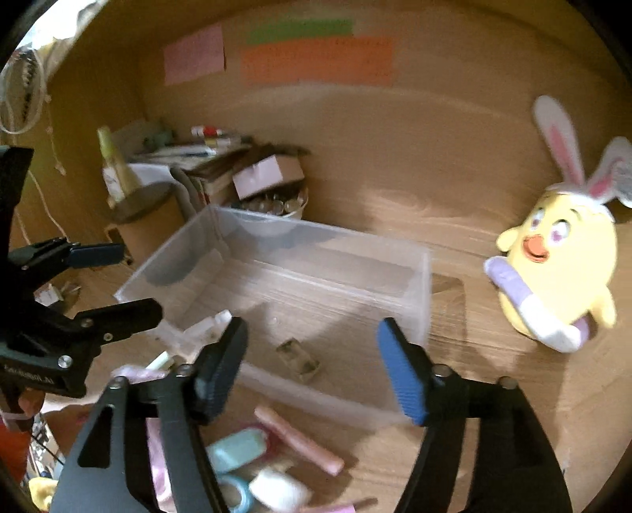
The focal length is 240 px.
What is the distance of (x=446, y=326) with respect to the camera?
0.230 meters

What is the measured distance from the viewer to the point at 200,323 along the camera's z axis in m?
0.202

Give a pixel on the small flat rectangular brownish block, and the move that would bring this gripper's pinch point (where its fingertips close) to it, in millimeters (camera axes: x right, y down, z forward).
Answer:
(298, 359), offset (-12, 48, 70)

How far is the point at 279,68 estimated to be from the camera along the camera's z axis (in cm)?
24.6

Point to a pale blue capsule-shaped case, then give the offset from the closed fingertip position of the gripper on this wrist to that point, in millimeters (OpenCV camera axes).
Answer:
(236, 450), offset (-53, 96, -1)

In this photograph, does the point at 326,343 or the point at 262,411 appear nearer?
the point at 262,411

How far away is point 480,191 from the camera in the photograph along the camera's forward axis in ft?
0.826

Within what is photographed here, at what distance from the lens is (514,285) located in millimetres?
173

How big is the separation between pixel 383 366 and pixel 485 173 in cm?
25.9

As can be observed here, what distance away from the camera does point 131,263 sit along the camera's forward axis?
32.0 centimetres

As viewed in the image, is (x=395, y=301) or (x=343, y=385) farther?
(x=395, y=301)

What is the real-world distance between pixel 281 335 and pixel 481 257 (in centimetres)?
30.5

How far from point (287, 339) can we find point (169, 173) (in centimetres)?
22.8

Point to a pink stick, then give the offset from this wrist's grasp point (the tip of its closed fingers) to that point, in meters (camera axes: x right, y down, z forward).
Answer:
[298, 439], offset (-0.010, 0.098, 0.021)

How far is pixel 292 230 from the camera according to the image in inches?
10.05

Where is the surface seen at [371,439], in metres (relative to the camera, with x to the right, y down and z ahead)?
(0.049, 0.143, 0.155)

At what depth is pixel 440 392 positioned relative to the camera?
64mm

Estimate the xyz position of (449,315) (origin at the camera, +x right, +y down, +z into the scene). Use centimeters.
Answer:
(15.7, 6.0, 24.0)

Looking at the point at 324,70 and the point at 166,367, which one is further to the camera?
the point at 324,70

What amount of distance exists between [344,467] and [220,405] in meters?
0.141
